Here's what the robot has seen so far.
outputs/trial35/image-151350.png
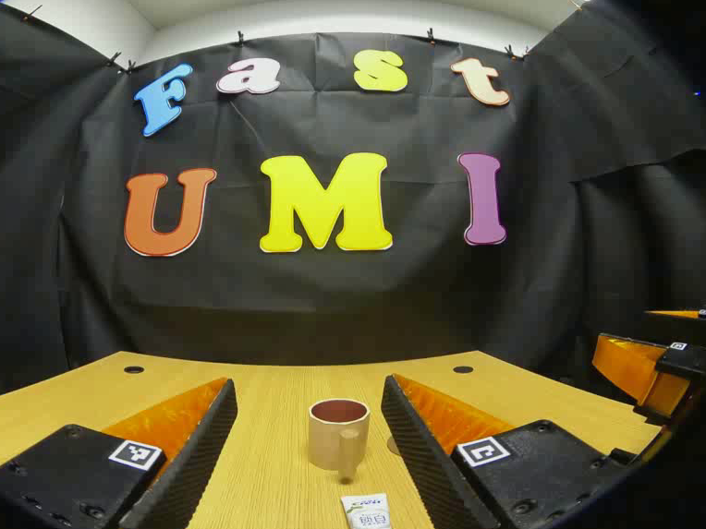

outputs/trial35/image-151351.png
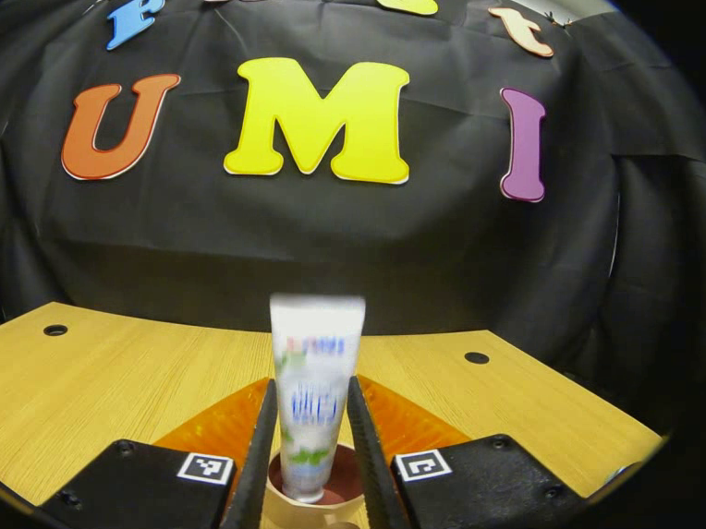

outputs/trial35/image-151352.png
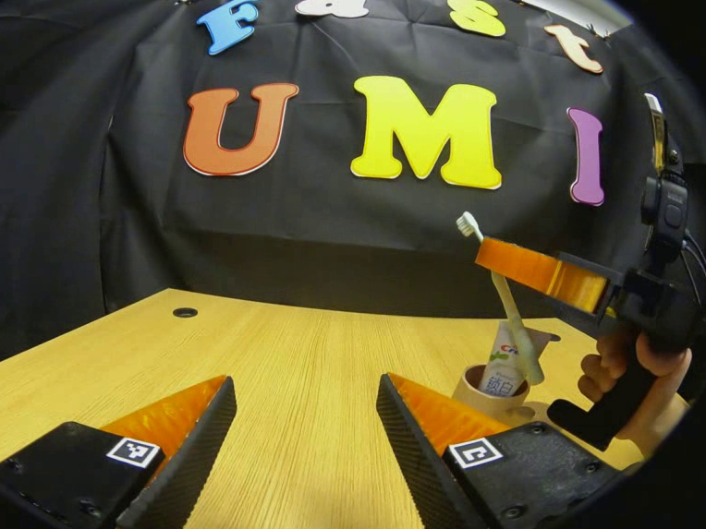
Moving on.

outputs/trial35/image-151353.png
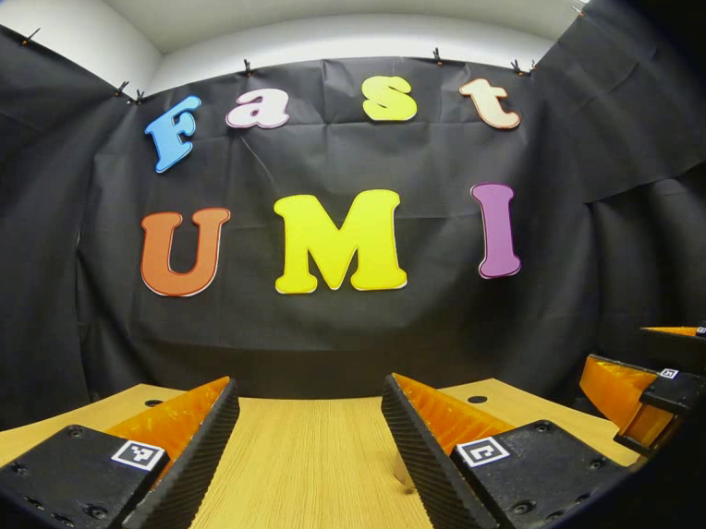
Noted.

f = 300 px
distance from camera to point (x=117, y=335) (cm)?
That's 50.6cm.
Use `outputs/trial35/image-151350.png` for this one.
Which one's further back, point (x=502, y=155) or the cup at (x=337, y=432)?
It would be point (x=502, y=155).
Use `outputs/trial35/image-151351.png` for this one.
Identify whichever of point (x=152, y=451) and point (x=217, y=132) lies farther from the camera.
Point (x=217, y=132), by depth.
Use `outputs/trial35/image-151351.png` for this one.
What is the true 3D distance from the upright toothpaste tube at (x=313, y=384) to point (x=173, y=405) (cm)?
Approximately 25.8cm.
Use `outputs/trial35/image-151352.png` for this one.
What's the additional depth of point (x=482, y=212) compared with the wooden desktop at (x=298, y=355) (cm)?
Point (x=482, y=212) is 20.7cm farther back.
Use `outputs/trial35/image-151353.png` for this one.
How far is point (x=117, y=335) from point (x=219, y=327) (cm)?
Roughly 28.7cm.
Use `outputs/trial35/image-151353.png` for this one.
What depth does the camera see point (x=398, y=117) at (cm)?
Close to 54.0cm.
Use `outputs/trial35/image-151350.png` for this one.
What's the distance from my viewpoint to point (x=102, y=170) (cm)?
That's 60.3cm.
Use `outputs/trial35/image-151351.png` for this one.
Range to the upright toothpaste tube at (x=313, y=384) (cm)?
Roughly 12.5cm from the viewpoint.
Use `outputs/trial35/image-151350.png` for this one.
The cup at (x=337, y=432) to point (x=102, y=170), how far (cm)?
Approximately 96.2cm.
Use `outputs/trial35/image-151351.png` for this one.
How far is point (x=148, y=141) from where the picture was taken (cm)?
Close to 42.1cm.
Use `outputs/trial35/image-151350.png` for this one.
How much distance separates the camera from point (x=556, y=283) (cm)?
That's 70.3cm.
